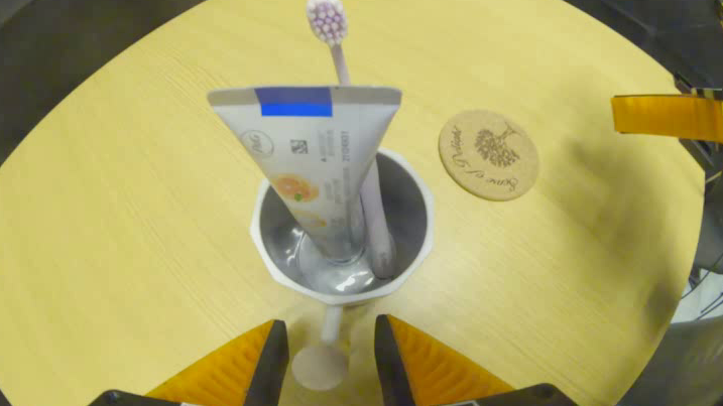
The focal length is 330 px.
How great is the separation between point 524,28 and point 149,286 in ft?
2.052

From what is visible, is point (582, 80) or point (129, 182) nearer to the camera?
point (129, 182)

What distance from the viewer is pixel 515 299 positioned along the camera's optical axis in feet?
0.778

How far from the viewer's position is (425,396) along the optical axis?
8.7cm

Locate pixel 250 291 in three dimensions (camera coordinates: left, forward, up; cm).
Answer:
(8.8, 24.1, -8.3)

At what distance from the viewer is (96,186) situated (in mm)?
276

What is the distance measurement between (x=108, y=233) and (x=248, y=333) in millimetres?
245

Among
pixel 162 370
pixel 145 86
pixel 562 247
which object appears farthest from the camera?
pixel 145 86

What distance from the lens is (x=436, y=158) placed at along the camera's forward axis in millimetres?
294

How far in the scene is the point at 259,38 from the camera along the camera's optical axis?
0.366 meters

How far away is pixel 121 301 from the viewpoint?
0.754 feet

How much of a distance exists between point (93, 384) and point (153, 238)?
20.3cm

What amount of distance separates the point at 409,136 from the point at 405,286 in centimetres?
15.8

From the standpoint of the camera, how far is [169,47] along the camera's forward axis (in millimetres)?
369

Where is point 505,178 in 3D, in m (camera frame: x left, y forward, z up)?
(-0.136, 0.282, 0.024)

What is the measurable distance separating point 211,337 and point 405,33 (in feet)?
1.468

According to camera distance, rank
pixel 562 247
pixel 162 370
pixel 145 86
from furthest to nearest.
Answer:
pixel 145 86
pixel 562 247
pixel 162 370

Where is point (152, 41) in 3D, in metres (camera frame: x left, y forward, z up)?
(0.331, 0.380, 0.299)

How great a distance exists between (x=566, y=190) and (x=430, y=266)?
171 millimetres

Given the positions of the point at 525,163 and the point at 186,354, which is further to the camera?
the point at 525,163

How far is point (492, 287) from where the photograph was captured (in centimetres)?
24.2

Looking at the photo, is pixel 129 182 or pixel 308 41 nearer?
pixel 129 182

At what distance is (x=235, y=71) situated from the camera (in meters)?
0.341
